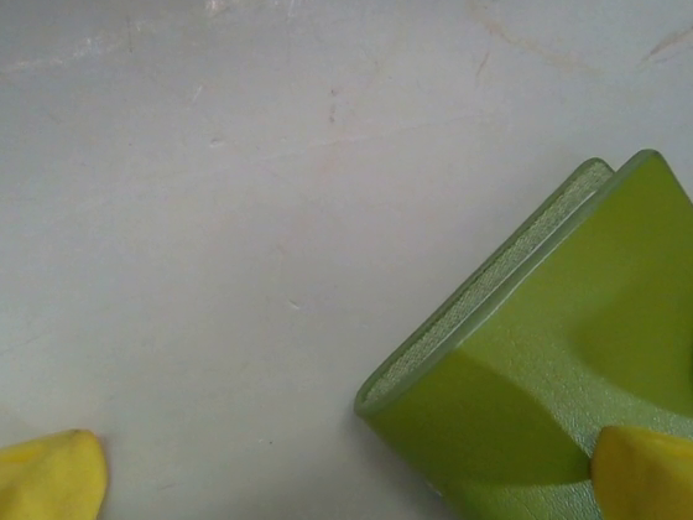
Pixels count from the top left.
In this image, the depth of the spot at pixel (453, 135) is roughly 0.104 m.
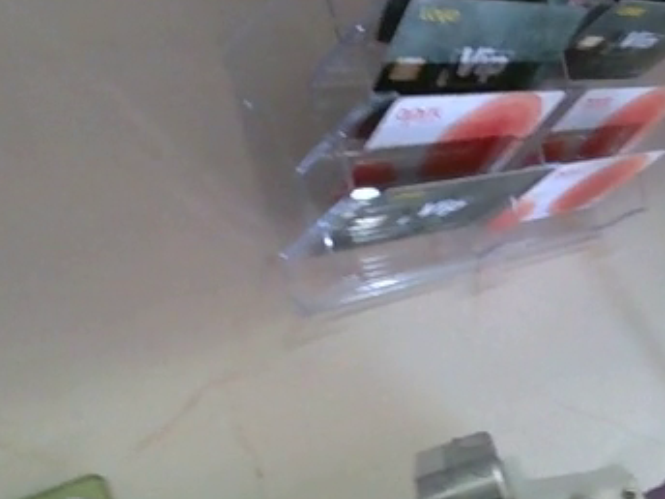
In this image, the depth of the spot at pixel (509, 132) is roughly 0.291 m.
